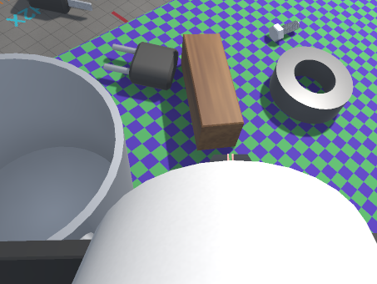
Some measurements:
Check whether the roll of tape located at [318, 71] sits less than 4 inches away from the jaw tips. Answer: Nope
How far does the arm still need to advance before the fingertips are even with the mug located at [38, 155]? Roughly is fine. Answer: ~2 inches
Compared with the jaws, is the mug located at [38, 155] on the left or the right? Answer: Left
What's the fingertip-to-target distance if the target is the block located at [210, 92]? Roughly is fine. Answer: ~3 inches
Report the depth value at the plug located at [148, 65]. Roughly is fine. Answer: ~9 inches
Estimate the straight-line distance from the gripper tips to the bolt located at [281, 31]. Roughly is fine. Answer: ~7 inches
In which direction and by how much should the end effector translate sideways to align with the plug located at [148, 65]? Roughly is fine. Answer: 2 inches to the left
